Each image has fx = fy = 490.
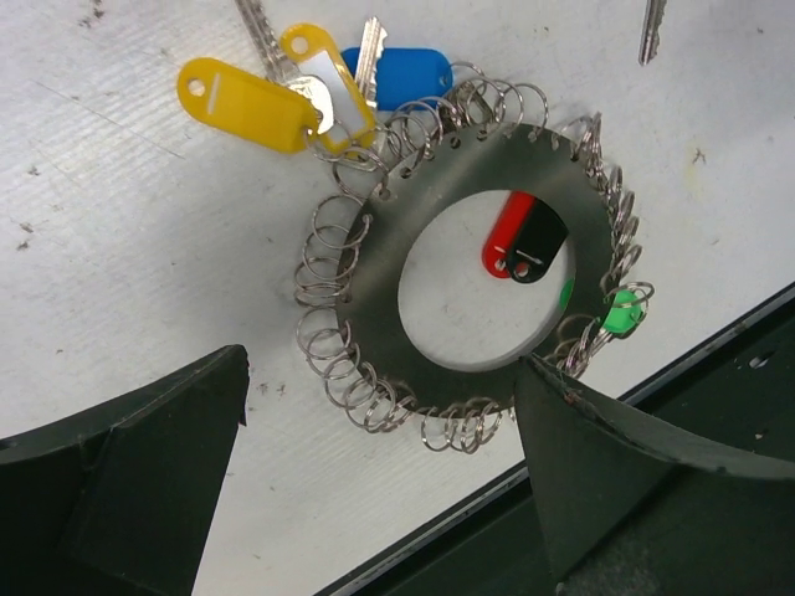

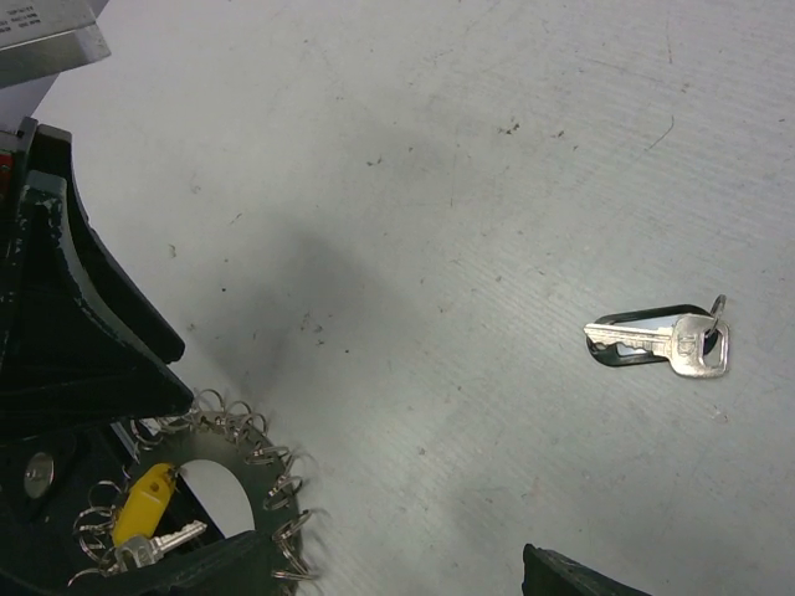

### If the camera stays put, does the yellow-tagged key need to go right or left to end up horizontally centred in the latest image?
right

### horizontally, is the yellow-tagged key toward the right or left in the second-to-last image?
left

